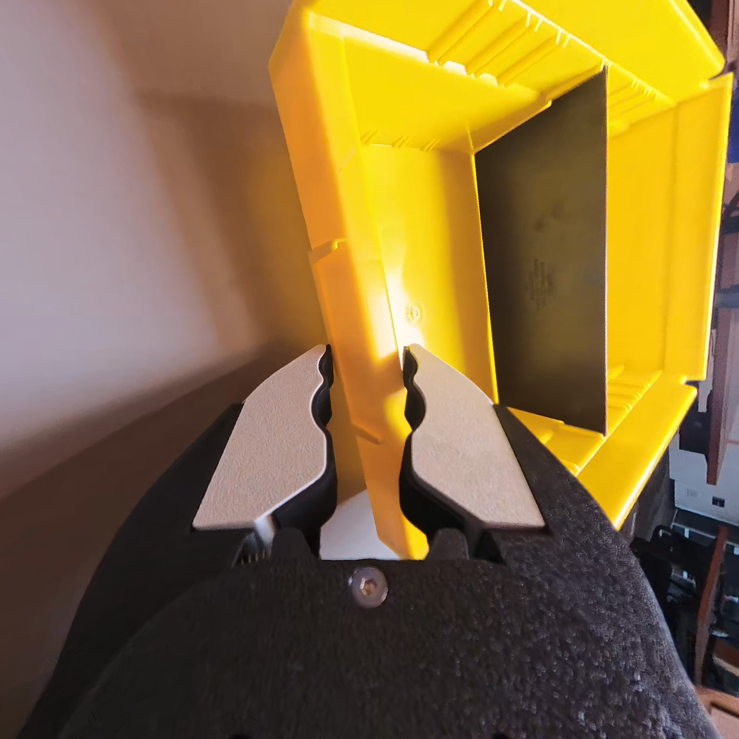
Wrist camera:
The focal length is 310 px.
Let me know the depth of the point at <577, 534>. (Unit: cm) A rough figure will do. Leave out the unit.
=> 6
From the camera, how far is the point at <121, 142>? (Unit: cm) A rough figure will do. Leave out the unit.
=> 11
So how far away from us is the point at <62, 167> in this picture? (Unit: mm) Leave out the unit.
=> 98
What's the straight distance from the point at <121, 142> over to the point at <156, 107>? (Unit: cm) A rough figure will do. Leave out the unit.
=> 2
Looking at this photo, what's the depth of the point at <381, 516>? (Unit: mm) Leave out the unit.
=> 147
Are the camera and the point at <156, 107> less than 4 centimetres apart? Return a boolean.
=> False
